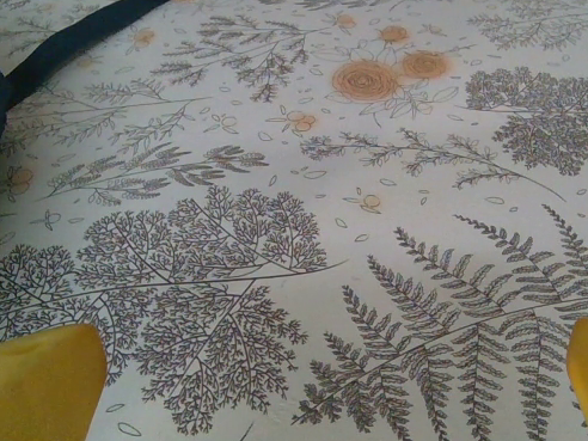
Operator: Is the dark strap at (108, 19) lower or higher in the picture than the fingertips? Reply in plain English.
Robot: The dark strap at (108, 19) is higher in the picture.
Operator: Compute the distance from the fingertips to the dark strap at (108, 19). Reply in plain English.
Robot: Measured at the fingertips, my distance to the dark strap at (108, 19) is 31.0 cm.
